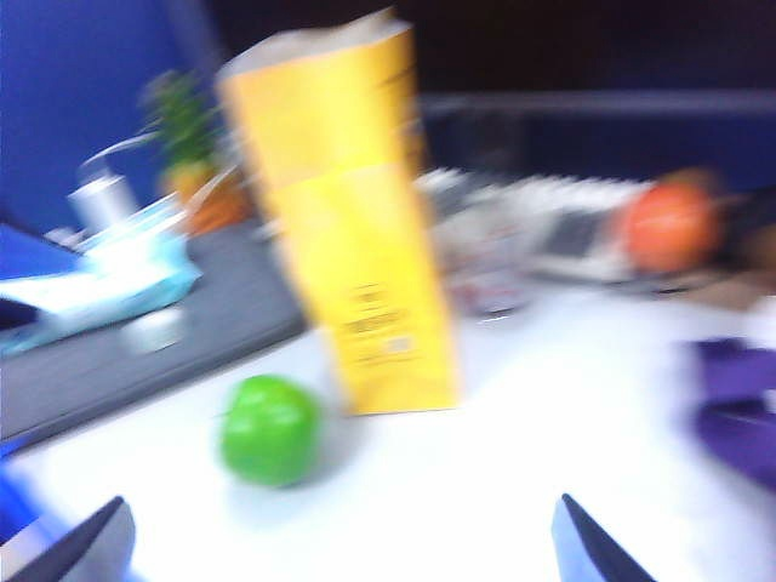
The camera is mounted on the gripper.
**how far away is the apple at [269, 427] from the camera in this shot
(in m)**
0.380 meters.

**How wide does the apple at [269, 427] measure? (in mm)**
69 millimeters.

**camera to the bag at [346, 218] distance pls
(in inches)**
14.1 inches.

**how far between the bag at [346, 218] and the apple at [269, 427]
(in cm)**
15.2 centimeters.

